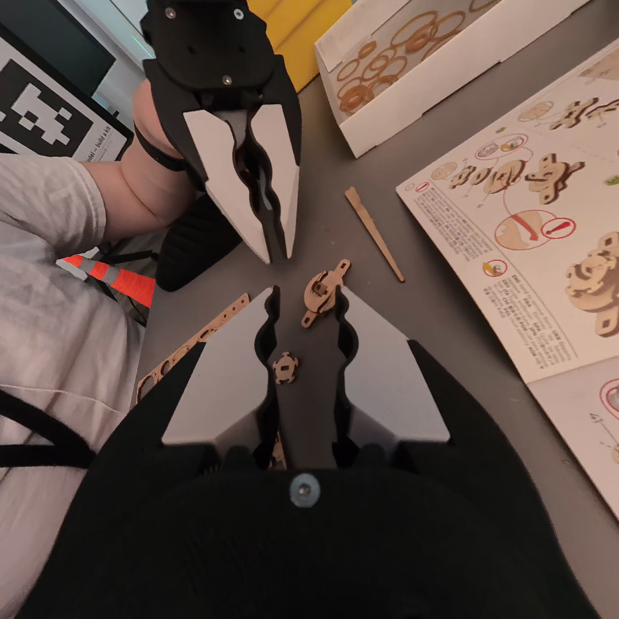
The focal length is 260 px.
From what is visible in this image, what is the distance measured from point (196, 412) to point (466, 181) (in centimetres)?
18.0

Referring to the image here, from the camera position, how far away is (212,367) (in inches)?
3.26

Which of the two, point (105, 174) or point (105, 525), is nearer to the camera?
point (105, 525)

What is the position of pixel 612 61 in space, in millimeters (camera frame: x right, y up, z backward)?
(157, 129, -135)

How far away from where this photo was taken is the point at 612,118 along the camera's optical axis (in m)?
0.118

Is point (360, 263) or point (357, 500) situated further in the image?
point (360, 263)

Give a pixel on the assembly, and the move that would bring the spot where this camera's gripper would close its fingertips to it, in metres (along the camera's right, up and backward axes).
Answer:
(323, 294), offset (0.011, -0.003, -0.025)

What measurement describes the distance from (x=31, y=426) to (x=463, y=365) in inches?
12.99

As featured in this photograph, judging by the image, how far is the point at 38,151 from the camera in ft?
1.948

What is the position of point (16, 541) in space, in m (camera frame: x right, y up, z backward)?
(-0.223, -0.176, -0.198)

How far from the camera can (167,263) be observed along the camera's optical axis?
342 millimetres

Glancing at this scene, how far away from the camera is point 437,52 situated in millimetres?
171

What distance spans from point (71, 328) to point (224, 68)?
0.285 metres

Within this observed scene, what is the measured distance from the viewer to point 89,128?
0.660m

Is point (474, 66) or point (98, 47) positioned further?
point (98, 47)

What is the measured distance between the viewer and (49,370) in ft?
0.807

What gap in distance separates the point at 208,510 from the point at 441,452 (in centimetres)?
5.1

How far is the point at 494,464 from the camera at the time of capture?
58 mm
